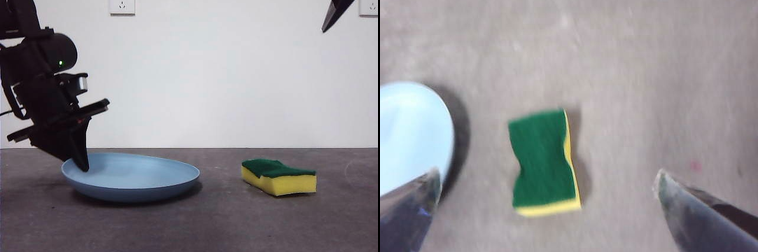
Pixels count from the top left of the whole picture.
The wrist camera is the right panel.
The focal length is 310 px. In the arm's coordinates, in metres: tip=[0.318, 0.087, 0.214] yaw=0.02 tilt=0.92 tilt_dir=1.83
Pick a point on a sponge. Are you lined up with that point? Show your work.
Sponge: pixel (544, 162)
Spot straight below the gripper: (612, 244)
Gap right in the picture ≈ -0.058 m
Gap up in the picture ≈ 0.075 m
Picture right, in the arm's axes = (cos(yaw), sin(yaw)) = (cos(0.02), sin(0.02)) = (1.000, 0.020)
Picture up, in the arm's axes = (-sin(yaw), cos(yaw)) = (-0.020, 1.000)
Move = gap right × picture right + gap up × picture up = -0.058 × (1.000, 0.020) + 0.075 × (-0.020, 1.000) = (-0.060, 0.074) m
New position = tip + move = (0.318, 0.087) + (-0.060, 0.074) = (0.258, 0.161) m
Length of the move = √((-0.060)² + 0.074²) = 0.095 m
Lined up (within 0.02 m)? 0.095 ≥ 0.02, so no
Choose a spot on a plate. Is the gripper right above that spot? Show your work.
Plate: pixel (392, 141)
Spot straight below the gripper: (612, 244)
Gap right in the picture ≈ -0.290 m
Gap up in the picture ≈ 0.144 m
Picture right, in the arm's axes = (cos(yaw), sin(yaw)) = (cos(0.02), sin(0.02)) = (1.000, 0.020)
Picture up, in the arm's axes = (-sin(yaw), cos(yaw)) = (-0.020, 1.000)
Move = gap right × picture right + gap up × picture up = -0.290 × (1.000, 0.020) + 0.144 × (-0.020, 1.000) = (-0.293, 0.138) m
New position = tip + move = (0.318, 0.087) + (-0.293, 0.138) = (0.025, 0.225) m
Length of the move = √((-0.293)² + 0.138²) = 0.324 m
Lined up (within 0.02 m)? 0.324 ≥ 0.02, so no
